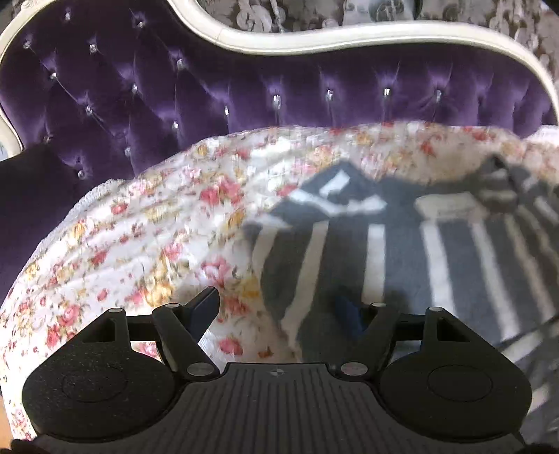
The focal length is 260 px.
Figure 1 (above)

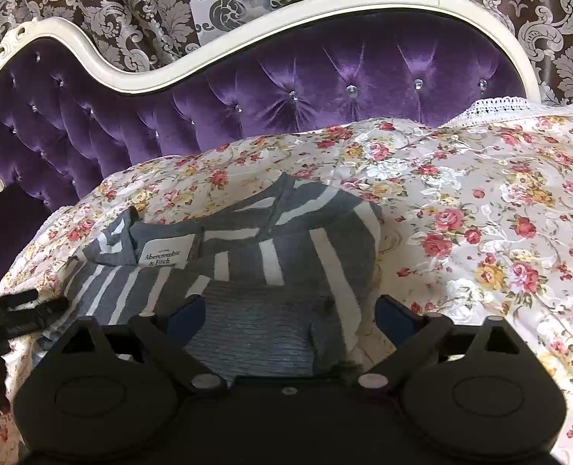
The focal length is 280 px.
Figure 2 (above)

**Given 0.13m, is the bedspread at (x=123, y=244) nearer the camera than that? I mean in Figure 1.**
No

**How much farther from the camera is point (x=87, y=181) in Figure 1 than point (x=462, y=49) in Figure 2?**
0.137m

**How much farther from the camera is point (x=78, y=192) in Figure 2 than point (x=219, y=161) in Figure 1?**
0.241m

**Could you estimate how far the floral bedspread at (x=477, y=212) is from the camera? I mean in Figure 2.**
0.201m

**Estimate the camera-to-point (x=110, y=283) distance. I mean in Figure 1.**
0.207m

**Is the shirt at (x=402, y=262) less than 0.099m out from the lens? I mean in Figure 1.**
No

